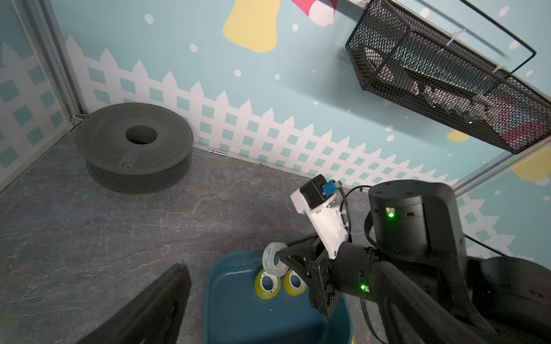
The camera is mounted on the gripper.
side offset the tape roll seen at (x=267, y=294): Left 0.8 inches.
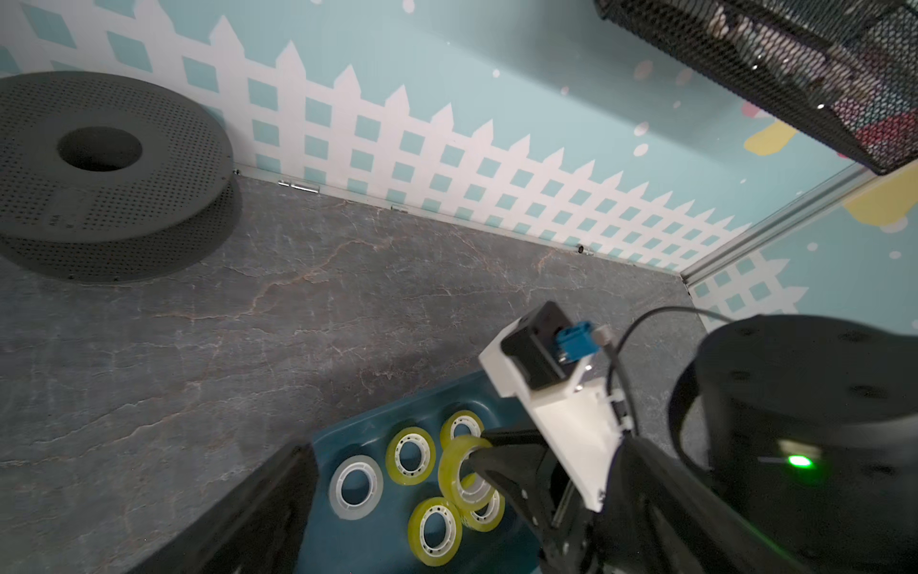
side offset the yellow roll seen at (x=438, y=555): Left 0.9 inches.
